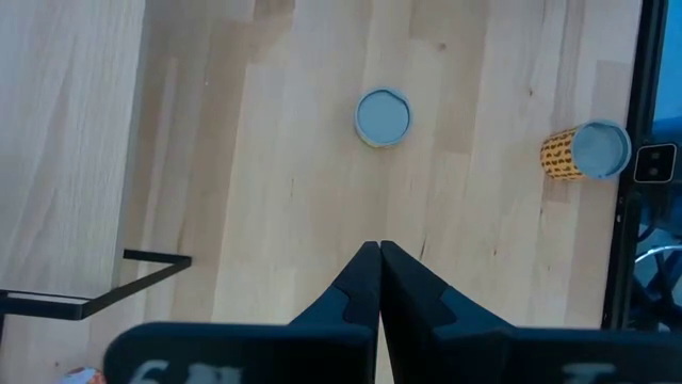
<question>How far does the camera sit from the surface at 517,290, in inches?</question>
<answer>approx. 16.5 inches</answer>
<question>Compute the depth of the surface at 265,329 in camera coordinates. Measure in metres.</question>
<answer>approx. 0.035 metres</answer>
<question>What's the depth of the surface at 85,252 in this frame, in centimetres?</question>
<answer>approx. 26.4 centimetres</answer>
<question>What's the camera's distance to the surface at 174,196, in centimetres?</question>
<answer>approx. 41.3 centimetres</answer>
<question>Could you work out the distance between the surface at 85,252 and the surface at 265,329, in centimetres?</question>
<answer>approx. 30.0 centimetres</answer>
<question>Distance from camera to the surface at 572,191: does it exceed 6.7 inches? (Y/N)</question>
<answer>Y</answer>
